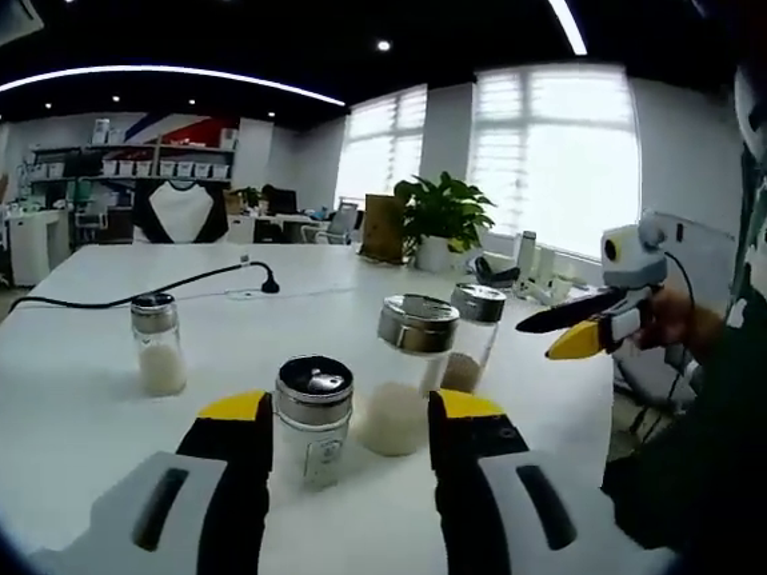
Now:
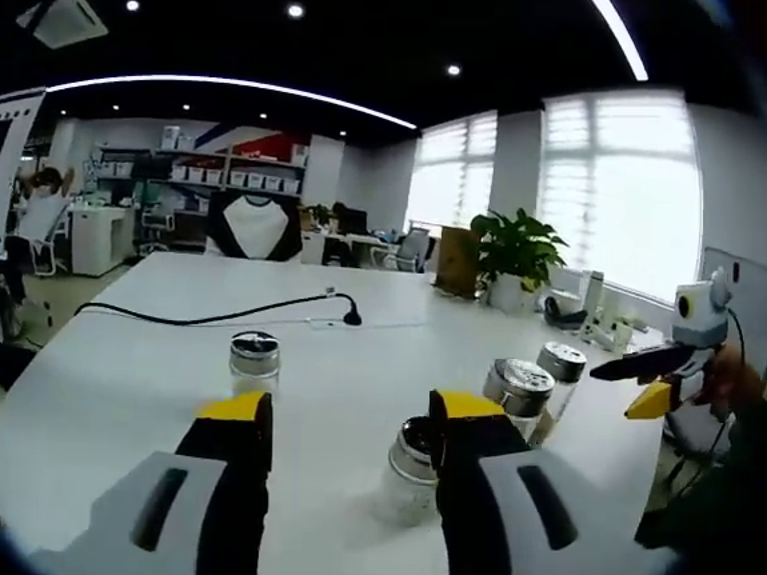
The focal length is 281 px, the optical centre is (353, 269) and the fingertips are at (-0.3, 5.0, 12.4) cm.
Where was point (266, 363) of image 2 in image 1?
[162, 320]
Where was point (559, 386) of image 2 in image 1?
[476, 325]
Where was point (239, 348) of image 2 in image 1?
[136, 306]
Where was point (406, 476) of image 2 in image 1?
[294, 424]
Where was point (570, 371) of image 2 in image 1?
[488, 310]
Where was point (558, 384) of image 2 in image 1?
[473, 322]
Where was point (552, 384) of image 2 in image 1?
[458, 316]
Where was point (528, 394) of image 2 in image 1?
[428, 325]
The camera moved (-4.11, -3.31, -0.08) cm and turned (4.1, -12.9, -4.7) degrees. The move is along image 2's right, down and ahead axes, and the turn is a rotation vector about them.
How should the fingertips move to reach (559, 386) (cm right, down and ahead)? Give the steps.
In image 1: (476, 325)
Lens distortion: too large to triangulate
Depth ≈ 19.3 cm
Right of the camera ≈ 19.4 cm
Down from the camera ≈ 10.9 cm
Offset = (right, down, depth) - fingertips = (19.4, 10.9, 19.3) - (-0.3, 5.0, 12.4) = (19.7, 5.9, 6.9) cm
Between the fingers? no
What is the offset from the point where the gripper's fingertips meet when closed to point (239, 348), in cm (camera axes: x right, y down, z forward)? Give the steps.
In image 1: (136, 306)
Lens distortion: too large to triangulate
Depth ≈ 21.0 cm
Right of the camera ≈ -9.3 cm
Down from the camera ≈ 6.5 cm
Offset = (right, down, depth) - fingertips = (-9.3, 6.5, 21.0) - (-0.3, 5.0, 12.4) = (-9.0, 1.5, 8.6) cm
Between the fingers? no
